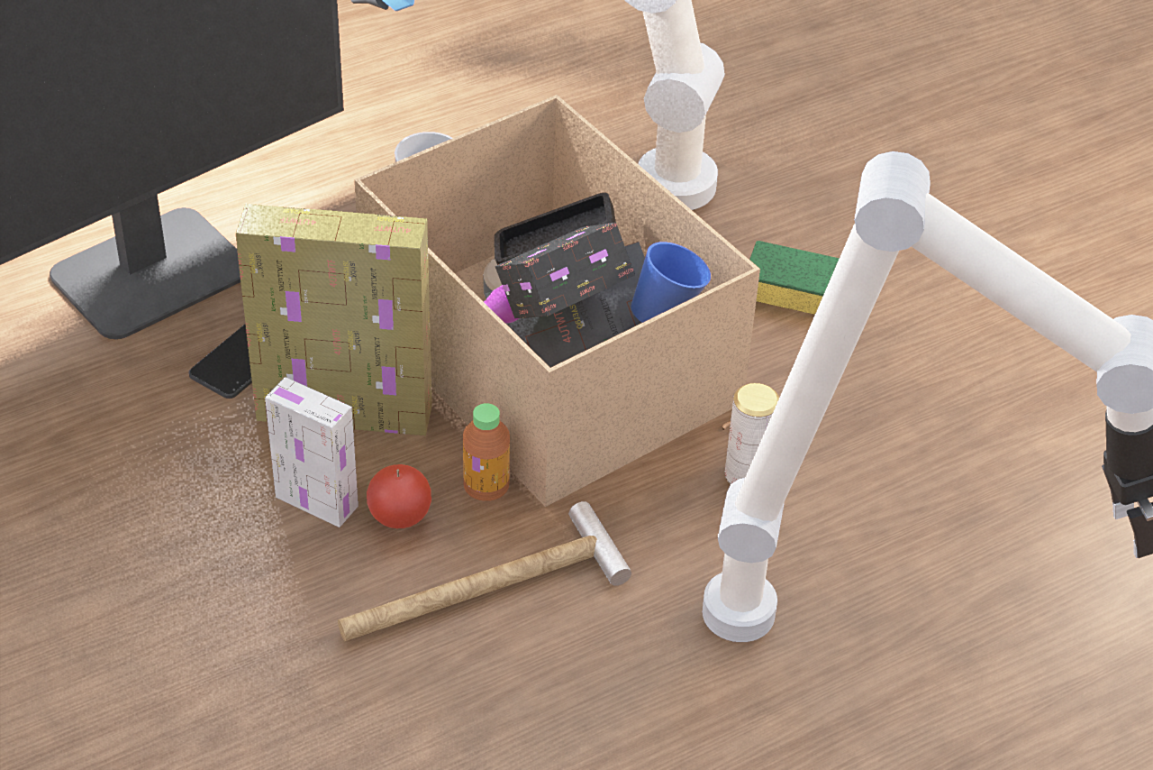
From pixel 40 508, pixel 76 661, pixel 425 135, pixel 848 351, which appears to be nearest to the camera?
pixel 848 351

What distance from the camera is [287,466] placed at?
92.57 inches

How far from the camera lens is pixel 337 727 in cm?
217.9

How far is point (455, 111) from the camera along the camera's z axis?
2.935 m

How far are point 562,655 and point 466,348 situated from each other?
1.271ft

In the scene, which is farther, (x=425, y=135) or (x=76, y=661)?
(x=425, y=135)

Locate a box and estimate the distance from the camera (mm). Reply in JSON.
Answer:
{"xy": [340, 310], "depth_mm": 2349}

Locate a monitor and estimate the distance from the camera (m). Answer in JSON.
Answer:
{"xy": [146, 132], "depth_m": 2.521}

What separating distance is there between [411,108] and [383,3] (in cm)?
19.3

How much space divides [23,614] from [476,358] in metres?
0.581

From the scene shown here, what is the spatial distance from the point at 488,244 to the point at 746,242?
1.135 ft

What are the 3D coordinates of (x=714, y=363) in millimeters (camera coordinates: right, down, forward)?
(164, -25, 2446)

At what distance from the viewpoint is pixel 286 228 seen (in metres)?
2.289

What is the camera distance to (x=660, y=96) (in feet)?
8.780

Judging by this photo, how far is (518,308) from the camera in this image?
2397 mm

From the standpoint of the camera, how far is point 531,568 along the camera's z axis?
2313mm

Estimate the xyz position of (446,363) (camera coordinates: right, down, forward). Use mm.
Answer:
(-156, -25, 2475)

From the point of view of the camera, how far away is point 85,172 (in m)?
2.494

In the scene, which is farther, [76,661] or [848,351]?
[76,661]
